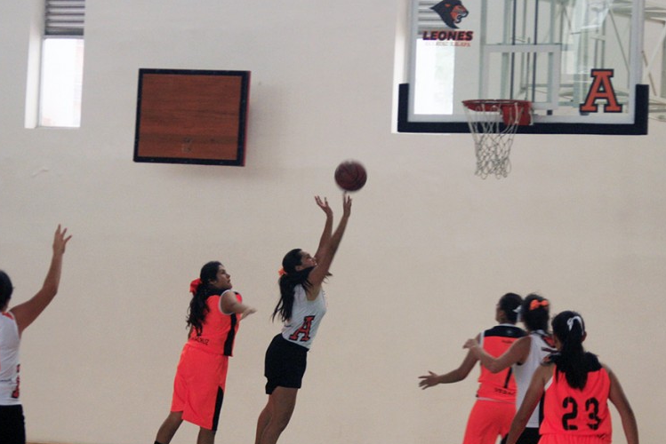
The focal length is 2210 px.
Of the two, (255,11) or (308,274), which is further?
(255,11)

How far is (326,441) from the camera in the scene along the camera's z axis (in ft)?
66.7

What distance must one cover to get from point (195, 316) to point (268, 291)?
6228 millimetres

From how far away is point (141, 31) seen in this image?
2165 cm

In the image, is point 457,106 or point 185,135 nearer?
point 457,106

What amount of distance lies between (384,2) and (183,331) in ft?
12.2

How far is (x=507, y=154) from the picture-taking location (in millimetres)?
18147

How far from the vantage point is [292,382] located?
46.5ft

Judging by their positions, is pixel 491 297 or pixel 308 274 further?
pixel 491 297

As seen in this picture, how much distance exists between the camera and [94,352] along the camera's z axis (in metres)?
21.6

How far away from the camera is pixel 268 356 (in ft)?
47.1

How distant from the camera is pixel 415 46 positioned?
1606 cm

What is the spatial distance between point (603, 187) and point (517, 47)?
3.90m

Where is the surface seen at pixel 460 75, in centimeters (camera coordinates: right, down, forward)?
(91, -105, 1589)

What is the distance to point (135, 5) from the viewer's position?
21692mm

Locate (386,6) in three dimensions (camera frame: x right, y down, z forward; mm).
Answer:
(494, -1995, 20493)

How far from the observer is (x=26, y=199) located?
22.0m

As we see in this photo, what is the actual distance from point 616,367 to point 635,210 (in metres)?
1.37

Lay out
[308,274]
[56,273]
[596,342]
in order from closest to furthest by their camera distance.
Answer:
1. [56,273]
2. [308,274]
3. [596,342]

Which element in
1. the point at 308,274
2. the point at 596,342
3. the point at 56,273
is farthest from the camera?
the point at 596,342

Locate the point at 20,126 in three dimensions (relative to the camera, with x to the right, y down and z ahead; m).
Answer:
(-3.13, -0.95, 22.10)

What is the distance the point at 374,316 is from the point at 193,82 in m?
2.90

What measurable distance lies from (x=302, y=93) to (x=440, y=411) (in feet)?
10.9
